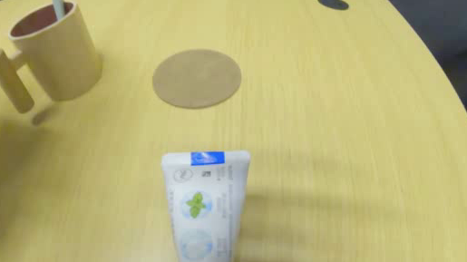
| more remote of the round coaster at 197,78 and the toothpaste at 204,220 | round coaster |
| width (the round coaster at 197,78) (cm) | 9.6 |
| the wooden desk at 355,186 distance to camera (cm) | 22.8 |
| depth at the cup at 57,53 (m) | 0.242 |
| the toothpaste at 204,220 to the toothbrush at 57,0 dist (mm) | 287 |
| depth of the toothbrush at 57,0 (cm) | 22.9 |
